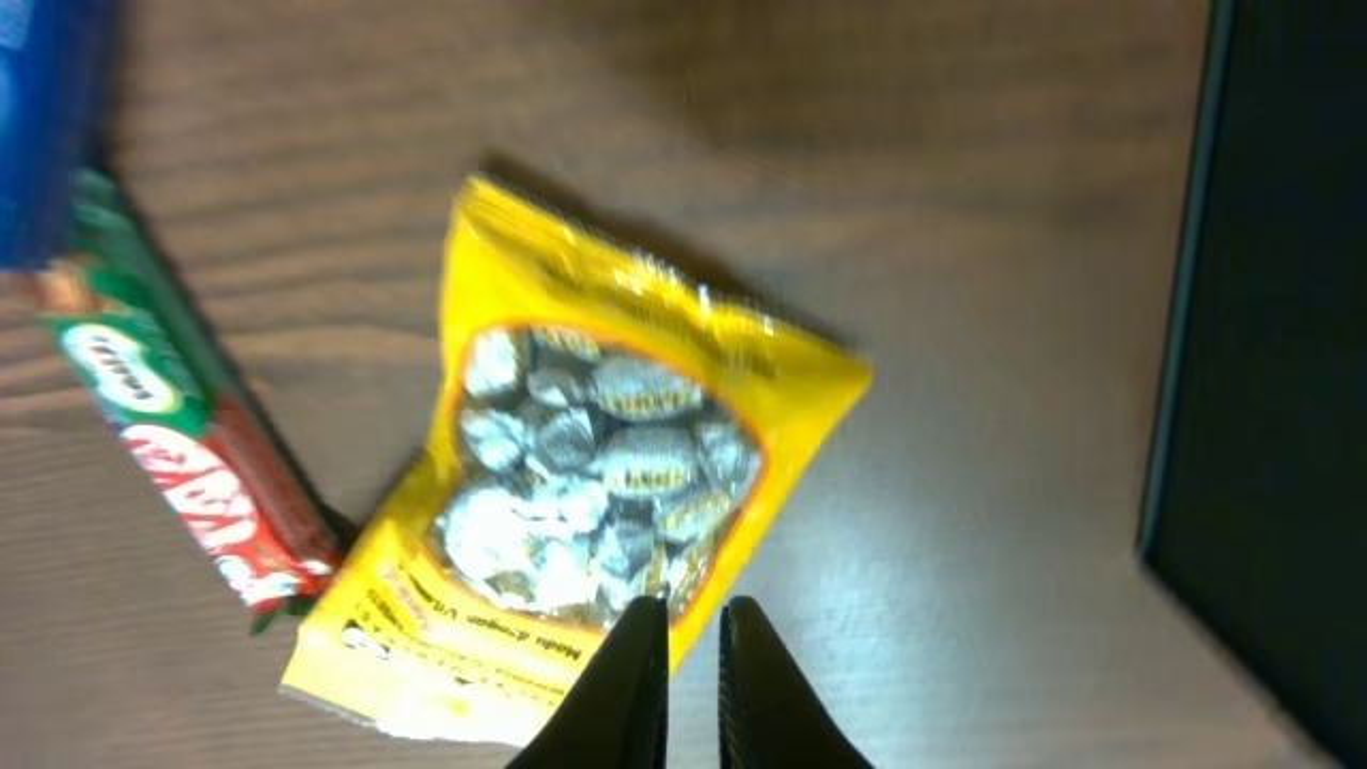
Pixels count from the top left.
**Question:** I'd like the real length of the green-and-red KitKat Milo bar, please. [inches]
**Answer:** 4.6 inches or so.

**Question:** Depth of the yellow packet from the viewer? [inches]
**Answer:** Around 6.7 inches.

